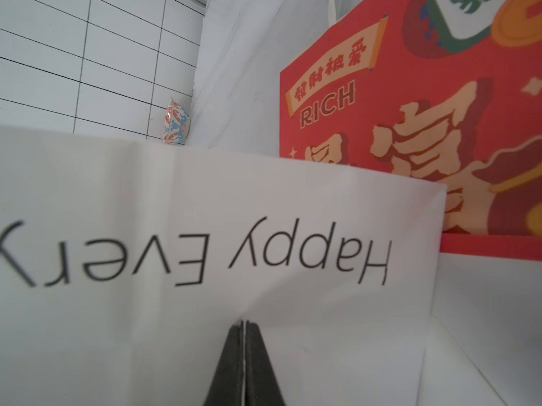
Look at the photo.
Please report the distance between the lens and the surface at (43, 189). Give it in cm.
5.9 cm.
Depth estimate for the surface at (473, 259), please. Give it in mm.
128 mm.
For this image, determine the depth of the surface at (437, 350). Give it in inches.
5.3 in.
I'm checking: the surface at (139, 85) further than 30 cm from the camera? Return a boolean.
True
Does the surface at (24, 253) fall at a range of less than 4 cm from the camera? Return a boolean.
False
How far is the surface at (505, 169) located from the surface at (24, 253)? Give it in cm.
17.9 cm.
